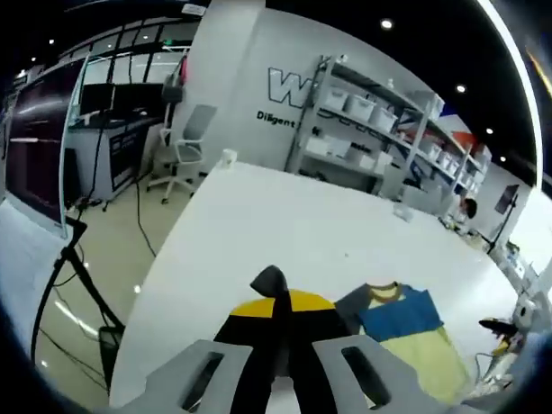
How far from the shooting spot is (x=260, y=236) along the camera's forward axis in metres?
0.50

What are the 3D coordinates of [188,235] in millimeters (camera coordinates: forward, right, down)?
(421, -210, 68)

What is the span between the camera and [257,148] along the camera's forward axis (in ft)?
8.35

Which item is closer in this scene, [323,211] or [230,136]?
[323,211]

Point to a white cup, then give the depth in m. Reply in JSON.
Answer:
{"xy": [228, 157], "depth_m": 0.800}

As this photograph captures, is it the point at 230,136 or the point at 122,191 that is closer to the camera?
the point at 122,191

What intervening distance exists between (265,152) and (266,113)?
0.55 metres

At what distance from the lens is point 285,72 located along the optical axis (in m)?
2.05

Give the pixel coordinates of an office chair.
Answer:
[185, 147]

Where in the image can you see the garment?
[425, 358]

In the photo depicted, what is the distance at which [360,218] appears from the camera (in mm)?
764

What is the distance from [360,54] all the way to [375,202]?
244.6 cm

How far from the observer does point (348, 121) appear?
95.03 inches

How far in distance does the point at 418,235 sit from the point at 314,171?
2.00 metres

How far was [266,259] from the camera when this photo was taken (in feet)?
1.41

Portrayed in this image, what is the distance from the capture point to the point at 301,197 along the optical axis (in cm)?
77.6

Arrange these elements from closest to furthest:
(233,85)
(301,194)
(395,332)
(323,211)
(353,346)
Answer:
(353,346), (395,332), (323,211), (301,194), (233,85)

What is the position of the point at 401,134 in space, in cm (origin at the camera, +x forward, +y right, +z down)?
(205.6, 169.6, -98.7)

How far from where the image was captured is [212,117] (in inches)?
64.18

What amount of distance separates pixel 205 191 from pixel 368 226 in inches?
25.27
